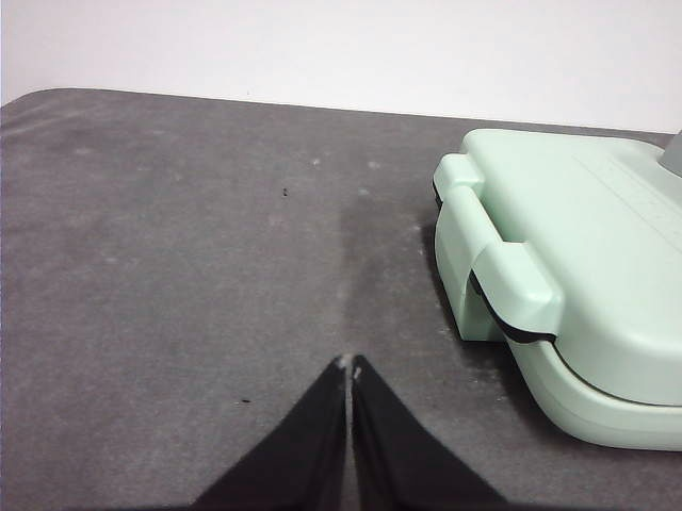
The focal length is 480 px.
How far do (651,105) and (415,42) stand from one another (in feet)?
1.222

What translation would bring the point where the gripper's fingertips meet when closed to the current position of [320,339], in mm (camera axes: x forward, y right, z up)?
(173, -19, -21)

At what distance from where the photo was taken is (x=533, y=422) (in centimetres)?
25.8

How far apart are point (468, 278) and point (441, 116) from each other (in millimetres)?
490

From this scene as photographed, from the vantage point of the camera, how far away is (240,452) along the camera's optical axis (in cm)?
22.9

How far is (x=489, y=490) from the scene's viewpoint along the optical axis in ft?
0.227

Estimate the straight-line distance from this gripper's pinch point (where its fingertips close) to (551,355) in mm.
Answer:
134

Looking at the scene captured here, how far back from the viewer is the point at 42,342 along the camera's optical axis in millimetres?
273

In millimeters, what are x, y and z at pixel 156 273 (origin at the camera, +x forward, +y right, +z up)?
(335, -133, -12)

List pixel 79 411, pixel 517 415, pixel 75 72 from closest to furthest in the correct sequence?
pixel 79 411 < pixel 517 415 < pixel 75 72

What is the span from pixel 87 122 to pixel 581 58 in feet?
2.108

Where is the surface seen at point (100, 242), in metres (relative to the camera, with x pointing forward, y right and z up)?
(0.359, -0.183, 0.010)

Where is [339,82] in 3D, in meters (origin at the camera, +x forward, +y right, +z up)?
(0.674, -0.013, 0.242)

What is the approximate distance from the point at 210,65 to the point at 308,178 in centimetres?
28.0

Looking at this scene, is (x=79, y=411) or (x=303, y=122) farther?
(x=303, y=122)

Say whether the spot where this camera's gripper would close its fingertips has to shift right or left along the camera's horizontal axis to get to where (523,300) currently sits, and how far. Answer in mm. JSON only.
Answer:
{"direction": "right", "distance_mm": 79}

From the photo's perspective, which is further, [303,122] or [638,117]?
[638,117]

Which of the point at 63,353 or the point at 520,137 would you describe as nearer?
the point at 63,353

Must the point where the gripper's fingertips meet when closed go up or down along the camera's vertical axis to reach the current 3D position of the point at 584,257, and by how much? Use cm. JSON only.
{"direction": "up", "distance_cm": 2.9}

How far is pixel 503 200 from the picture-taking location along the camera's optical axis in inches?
11.49

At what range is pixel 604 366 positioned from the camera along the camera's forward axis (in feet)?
0.654

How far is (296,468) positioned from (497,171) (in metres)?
0.278

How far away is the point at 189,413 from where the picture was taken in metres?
0.244

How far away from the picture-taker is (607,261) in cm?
23.0

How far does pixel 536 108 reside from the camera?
2.337ft

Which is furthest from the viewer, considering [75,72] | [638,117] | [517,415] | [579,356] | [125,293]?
[638,117]

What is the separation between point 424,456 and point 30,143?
55.5cm
